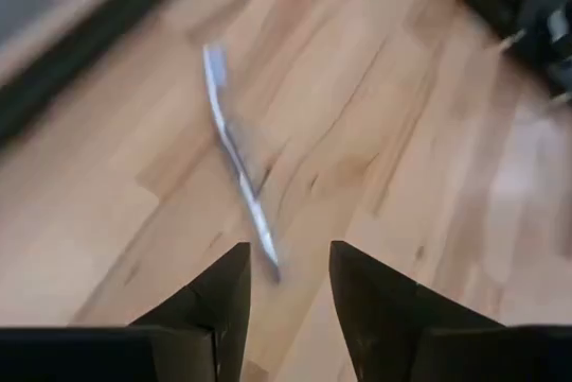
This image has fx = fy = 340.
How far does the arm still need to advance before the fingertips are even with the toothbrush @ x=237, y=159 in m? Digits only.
0.159
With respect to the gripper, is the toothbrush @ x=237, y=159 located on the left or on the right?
left
